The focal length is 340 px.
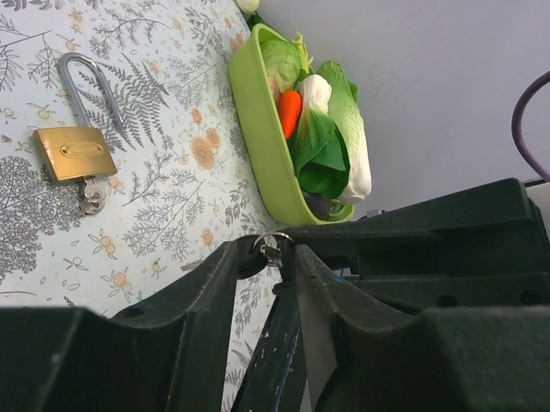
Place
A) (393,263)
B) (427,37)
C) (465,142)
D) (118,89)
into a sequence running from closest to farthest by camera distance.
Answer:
(393,263), (118,89), (427,37), (465,142)

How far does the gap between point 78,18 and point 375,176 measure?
680 mm

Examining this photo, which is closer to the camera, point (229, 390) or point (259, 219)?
point (229, 390)

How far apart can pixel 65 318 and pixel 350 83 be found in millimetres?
718

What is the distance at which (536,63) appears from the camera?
1.988 feet

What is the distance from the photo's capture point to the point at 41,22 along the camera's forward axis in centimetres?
30.5

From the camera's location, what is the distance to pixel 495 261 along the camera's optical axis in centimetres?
16.6

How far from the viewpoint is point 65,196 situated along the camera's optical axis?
0.922 feet

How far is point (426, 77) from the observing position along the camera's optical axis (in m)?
0.68

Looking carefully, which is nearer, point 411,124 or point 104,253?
point 104,253

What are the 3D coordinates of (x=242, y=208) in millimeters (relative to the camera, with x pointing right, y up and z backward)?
(-38, 1, -501)

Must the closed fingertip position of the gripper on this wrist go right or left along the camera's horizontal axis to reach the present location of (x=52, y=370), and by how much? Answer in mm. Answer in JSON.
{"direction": "left", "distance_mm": 18}

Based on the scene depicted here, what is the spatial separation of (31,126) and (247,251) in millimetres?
232

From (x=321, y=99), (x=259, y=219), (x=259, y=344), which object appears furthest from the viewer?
(x=321, y=99)

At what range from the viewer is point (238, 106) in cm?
55.4

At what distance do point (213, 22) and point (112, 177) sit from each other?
39.1 centimetres

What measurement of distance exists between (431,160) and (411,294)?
0.70 meters

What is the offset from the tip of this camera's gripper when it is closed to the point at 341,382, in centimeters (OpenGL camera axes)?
(1.4, -1.3, 9.0)

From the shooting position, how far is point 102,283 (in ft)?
0.94

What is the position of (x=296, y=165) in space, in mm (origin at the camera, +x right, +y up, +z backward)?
(41, 63, -488)

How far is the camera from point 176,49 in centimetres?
47.0

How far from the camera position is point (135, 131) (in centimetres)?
36.5

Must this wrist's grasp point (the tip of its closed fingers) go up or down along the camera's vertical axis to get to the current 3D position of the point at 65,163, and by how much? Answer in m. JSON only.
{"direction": "up", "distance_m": 0.055}

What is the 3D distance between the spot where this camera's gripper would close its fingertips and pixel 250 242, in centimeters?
1.6

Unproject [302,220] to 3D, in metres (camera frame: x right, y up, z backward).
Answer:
(0.052, -0.017, -0.521)

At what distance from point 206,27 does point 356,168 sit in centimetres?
34.3

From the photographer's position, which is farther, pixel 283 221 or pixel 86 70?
pixel 283 221
